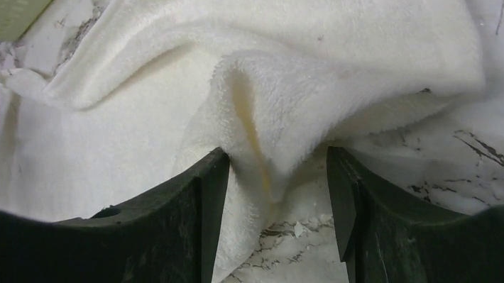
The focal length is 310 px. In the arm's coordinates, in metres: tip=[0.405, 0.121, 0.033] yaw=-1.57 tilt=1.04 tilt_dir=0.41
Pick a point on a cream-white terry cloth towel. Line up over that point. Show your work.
Cream-white terry cloth towel: pixel (266, 48)
Where the gripper would land: (278, 152)
Error right in the image ≈ -0.015 m
Error up in the image ≈ 0.055 m
Image right, in the arm's axes = (cos(yaw), sin(yaw)) = (cos(-1.57), sin(-1.57)) = (0.001, -1.000)
Image up, in the arm's axes = (-sin(yaw), cos(yaw)) = (1.000, 0.001)
Move = error right × image right + error up × image up = -0.015 × (0.001, -1.000) + 0.055 × (1.000, 0.001) = (0.055, 0.015) m
New position = tip + move = (0.405, 0.121) + (0.055, 0.015) = (0.460, 0.136) m
Distance to move = √(0.055² + 0.015²) = 0.057 m
Lined up to begin with (within 0.02 m)? 0.057 ≥ 0.02, so no
